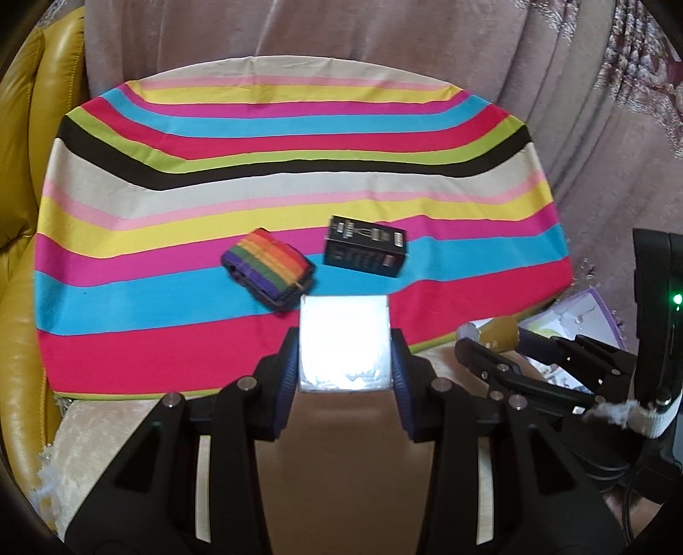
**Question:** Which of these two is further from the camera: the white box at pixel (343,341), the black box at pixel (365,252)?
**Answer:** The black box.

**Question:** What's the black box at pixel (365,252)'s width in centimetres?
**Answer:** 5.2 centimetres.

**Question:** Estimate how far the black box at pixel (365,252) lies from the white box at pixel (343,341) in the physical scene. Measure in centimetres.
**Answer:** 15.9 centimetres.

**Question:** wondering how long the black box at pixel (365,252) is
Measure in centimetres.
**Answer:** 8.0 centimetres.

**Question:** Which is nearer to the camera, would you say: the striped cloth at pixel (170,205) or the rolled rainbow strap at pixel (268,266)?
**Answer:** The rolled rainbow strap.

